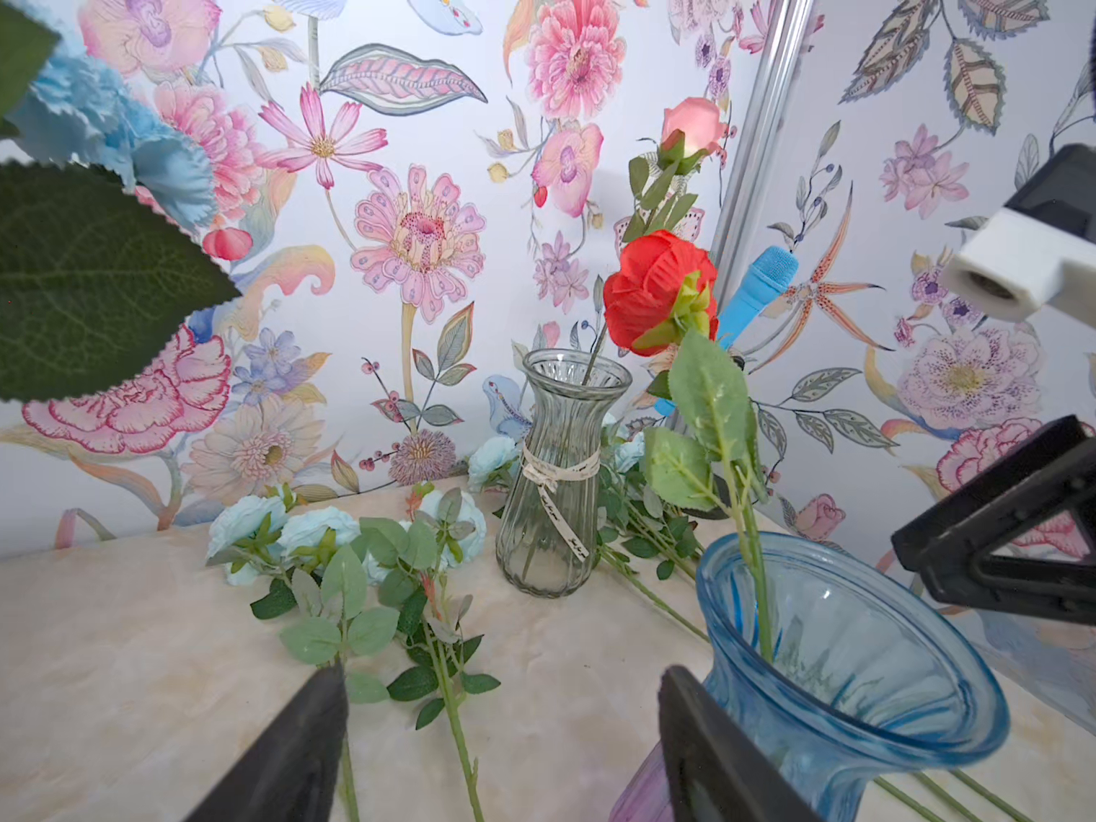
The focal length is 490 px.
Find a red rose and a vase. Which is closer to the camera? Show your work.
Red rose: pixel (657, 295), depth ≈ 28.3 cm
Vase: pixel (546, 538), depth ≈ 44.9 cm
Comparison: 28.3 < 44.9
Closer to the camera: red rose
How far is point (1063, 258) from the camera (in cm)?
15.7
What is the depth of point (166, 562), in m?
0.46
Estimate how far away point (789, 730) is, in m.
0.16
